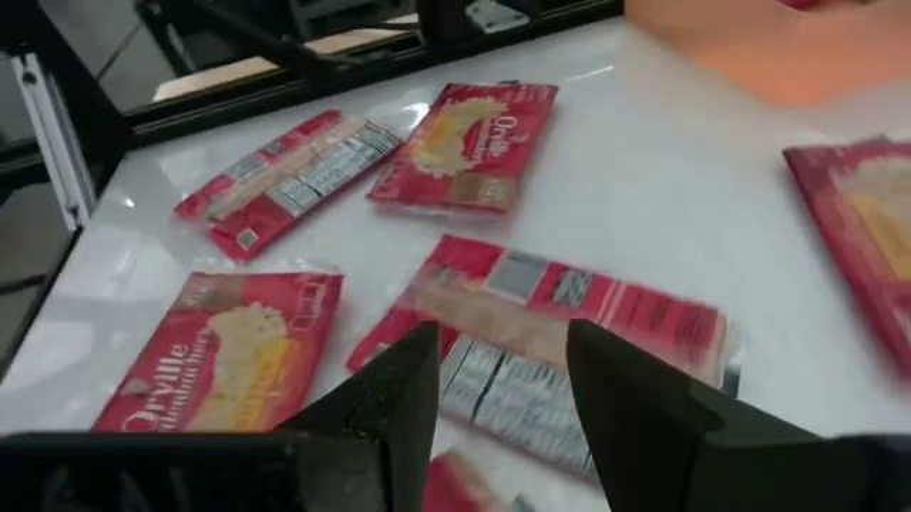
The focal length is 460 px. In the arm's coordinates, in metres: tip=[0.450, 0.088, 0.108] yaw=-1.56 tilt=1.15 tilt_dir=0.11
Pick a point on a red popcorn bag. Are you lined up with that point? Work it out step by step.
Red popcorn bag: pixel (219, 376)
Spot straight below the gripper: (543, 487)
Offset right in the image ≈ -0.153 m
Offset up in the image ≈ 0.057 m
Image right, in the arm's axes = (cos(yaw), sin(yaw)) = (cos(-1.56), sin(-1.56)) = (0.011, -1.000)
Image up, in the arm's axes = (-sin(yaw), cos(yaw)) = (1.000, 0.011)
Move = offset right × image right + offset up × image up = -0.153 × (0.011, -1.000) + 0.057 × (1.000, 0.011) = (0.055, 0.154) m
New position = tip + move = (0.450, 0.088) + (0.055, 0.154) = (0.505, 0.242) m
Distance to move = √(0.055² + 0.154²) = 0.164 m
Lined up (within 0.02 m)? 0.164 ≥ 0.02, so no
